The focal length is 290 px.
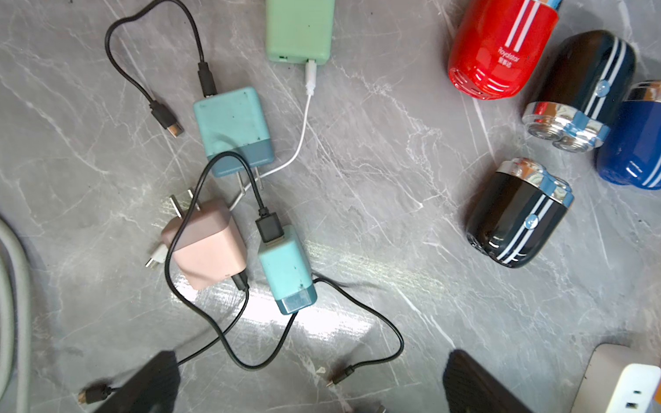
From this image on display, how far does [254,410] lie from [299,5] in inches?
11.32

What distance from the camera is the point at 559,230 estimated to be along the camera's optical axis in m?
0.261

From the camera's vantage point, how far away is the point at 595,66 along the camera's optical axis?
0.662ft

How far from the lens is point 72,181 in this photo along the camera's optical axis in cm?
19.2

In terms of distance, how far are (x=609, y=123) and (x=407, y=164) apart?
0.136 m

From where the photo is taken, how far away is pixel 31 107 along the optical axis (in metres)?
0.179

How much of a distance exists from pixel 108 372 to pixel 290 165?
20.8cm

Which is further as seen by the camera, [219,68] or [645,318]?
[645,318]

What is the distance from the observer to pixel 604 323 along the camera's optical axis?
0.945 feet

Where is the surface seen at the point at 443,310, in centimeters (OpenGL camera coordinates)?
(9.5, -8.2, -25.9)

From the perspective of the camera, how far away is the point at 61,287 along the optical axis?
8.06 inches

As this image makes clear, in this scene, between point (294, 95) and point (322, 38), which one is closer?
point (322, 38)

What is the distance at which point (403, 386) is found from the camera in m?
0.268

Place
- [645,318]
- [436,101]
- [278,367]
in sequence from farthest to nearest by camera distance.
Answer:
[645,318], [278,367], [436,101]

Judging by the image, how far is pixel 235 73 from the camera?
19.5 cm

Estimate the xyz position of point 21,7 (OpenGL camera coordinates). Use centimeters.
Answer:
(-19.0, 11.5, -16.8)

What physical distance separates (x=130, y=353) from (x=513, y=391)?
1.100 feet
